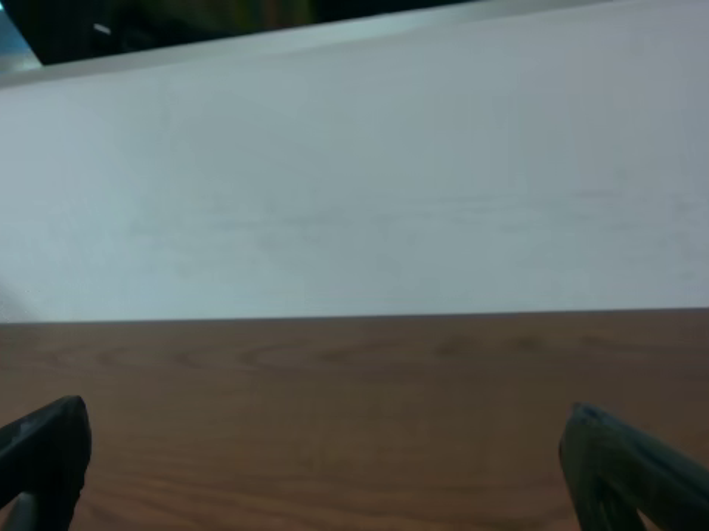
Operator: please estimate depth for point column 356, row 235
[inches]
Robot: 24.5
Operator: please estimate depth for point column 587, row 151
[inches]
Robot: 21.8
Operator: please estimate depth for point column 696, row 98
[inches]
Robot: 20.6
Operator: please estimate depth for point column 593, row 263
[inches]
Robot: 23.5
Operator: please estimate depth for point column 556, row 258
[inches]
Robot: 23.7
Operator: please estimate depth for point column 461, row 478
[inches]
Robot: 15.0
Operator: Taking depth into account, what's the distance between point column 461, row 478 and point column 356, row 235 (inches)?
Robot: 12.9
